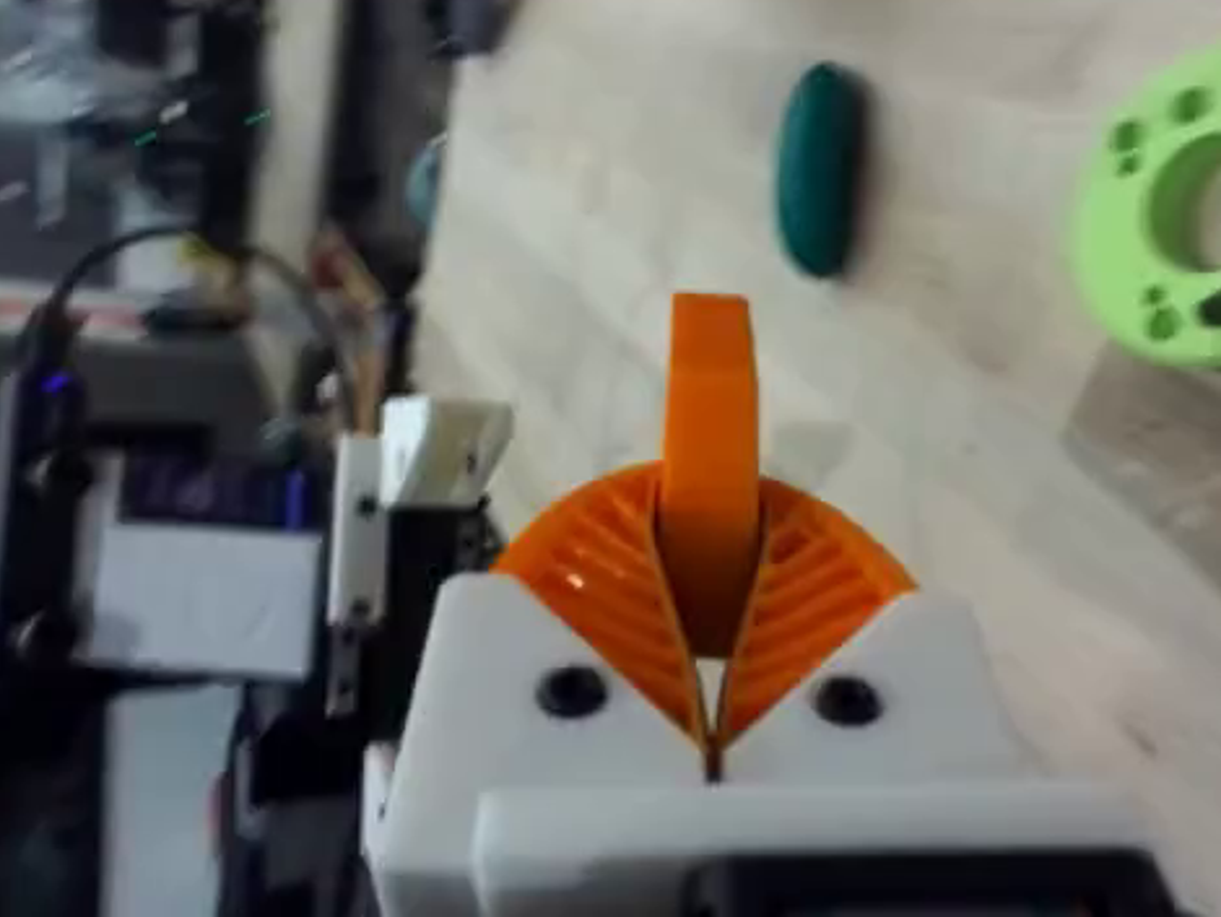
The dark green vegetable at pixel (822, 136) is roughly 1.4 inches across.
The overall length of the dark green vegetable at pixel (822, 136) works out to 3.3 inches.
